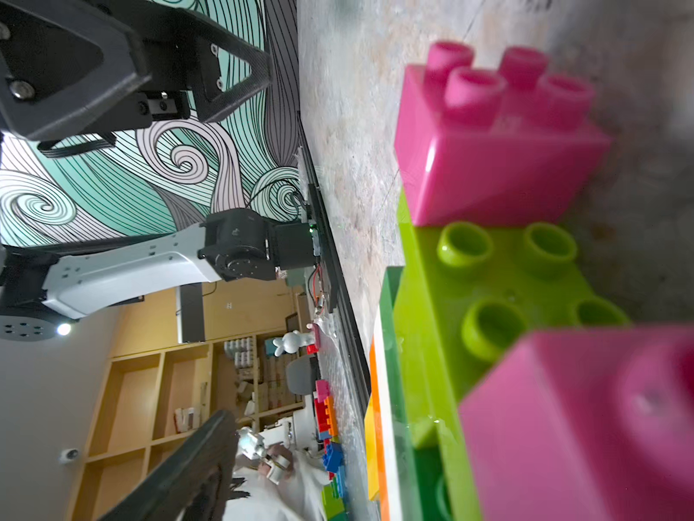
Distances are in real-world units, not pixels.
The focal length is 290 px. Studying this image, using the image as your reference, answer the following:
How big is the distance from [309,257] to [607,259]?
38.9 cm

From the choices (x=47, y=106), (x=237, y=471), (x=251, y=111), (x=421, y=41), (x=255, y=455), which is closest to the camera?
(x=421, y=41)

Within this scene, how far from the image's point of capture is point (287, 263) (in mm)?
427

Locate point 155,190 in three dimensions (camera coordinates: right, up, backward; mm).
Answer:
(-460, 157, -727)

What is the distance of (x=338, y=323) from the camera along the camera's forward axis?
383 millimetres

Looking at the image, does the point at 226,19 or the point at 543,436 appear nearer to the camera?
the point at 543,436

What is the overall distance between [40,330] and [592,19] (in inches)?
21.96

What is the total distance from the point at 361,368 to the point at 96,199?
0.775 metres

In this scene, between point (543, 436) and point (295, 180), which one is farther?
point (295, 180)

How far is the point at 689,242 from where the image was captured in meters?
0.045

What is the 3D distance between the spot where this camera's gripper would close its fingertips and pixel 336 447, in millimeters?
530

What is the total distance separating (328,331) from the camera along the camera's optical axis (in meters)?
0.435

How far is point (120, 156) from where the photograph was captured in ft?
2.139

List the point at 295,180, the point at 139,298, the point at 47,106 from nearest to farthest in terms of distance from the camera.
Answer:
the point at 47,106, the point at 139,298, the point at 295,180

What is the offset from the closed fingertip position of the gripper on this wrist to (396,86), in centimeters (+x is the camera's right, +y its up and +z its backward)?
(1.9, 12.9, -4.6)

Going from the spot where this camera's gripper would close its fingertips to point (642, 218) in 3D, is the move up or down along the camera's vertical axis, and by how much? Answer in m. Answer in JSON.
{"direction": "up", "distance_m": 0.057}

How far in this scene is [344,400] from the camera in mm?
419

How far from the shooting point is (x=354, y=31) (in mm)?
194

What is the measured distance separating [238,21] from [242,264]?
40.7 centimetres

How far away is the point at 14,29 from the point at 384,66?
0.165 metres

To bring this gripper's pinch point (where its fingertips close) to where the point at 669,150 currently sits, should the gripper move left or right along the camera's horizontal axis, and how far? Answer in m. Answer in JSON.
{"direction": "right", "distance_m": 0.049}

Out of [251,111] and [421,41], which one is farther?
[251,111]

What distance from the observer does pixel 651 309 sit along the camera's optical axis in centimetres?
5.2

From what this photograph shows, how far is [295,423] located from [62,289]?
0.950 meters

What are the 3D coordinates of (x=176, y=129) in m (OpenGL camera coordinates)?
(-0.358, 0.259, -0.634)

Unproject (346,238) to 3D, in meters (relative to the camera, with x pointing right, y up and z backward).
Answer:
(0.001, 0.020, -0.284)

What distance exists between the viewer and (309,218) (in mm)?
481
